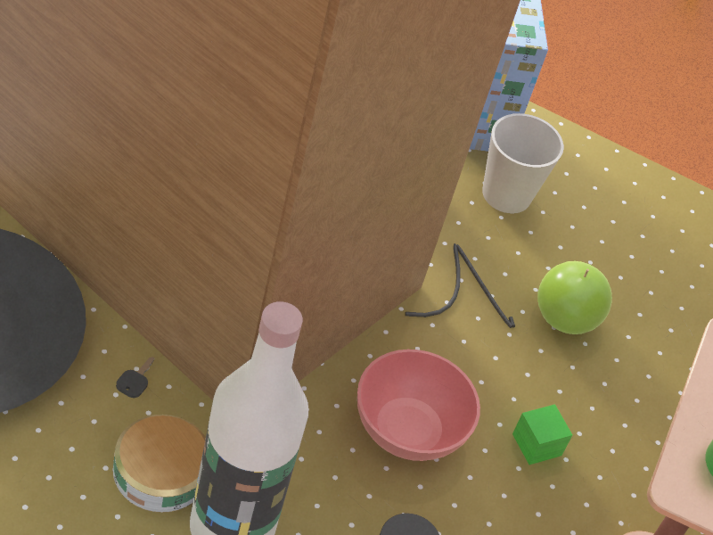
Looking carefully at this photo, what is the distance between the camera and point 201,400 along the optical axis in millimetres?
1415

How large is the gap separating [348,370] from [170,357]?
6.81 inches

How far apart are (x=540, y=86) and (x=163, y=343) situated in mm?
1596

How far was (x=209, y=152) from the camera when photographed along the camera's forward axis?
47.78 inches

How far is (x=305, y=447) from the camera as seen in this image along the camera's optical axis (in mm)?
1404

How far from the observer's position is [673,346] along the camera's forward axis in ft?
5.14

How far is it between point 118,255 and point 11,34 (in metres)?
0.22

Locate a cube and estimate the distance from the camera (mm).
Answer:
(542, 434), 1417 mm

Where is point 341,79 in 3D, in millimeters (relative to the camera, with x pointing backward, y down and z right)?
(-1100, -136, -11)

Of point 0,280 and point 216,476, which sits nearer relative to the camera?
point 216,476

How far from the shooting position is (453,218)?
5.330ft

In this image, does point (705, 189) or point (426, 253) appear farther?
point (705, 189)

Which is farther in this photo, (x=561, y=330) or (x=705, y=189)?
(x=705, y=189)

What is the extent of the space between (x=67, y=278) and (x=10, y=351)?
0.306ft

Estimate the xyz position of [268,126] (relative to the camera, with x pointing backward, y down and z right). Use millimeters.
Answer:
(-1141, -106, -66)

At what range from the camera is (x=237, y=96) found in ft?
3.77

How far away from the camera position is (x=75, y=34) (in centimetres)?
126.3

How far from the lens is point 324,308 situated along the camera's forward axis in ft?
4.51
